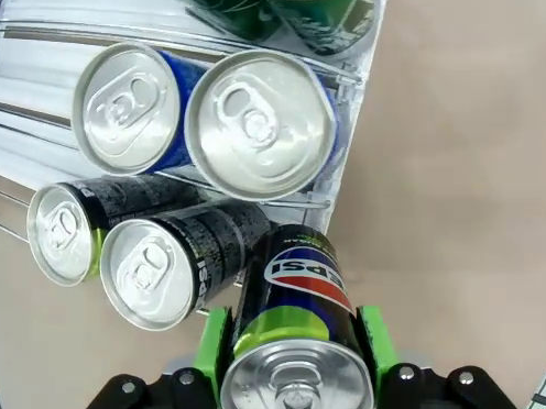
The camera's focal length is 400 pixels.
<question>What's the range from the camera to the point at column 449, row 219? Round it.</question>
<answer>Roughly 10 in.</answer>
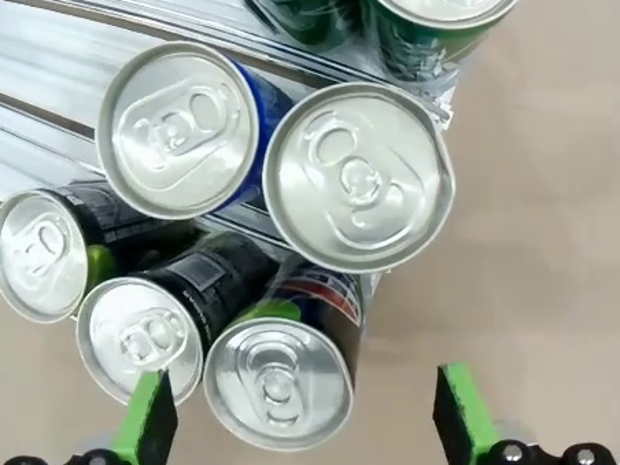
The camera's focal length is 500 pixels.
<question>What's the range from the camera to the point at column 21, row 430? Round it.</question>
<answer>Roughly 14 in.</answer>
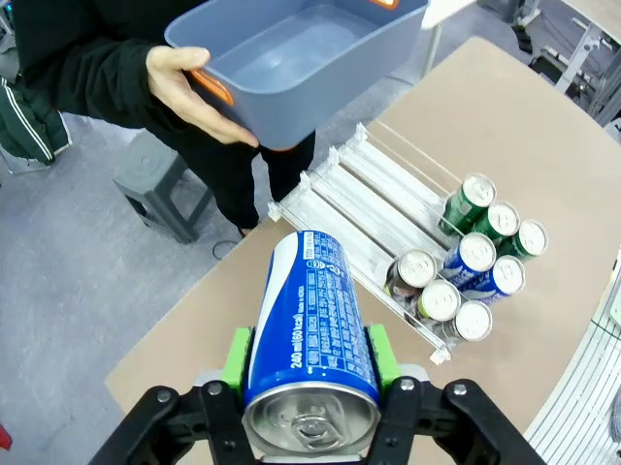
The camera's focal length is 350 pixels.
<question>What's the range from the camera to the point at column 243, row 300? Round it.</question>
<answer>Roughly 22 in.</answer>
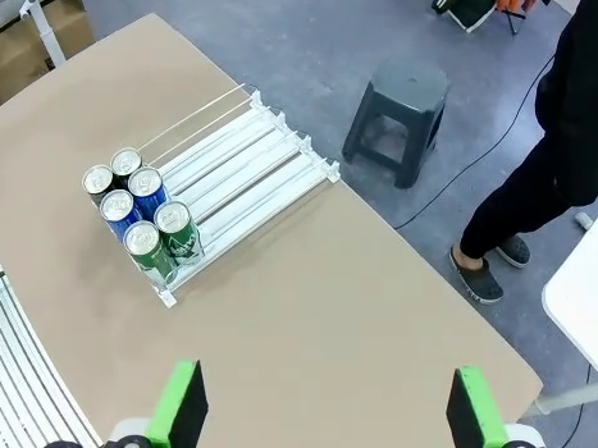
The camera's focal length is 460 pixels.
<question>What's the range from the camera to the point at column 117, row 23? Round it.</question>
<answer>Roughly 90 in.</answer>
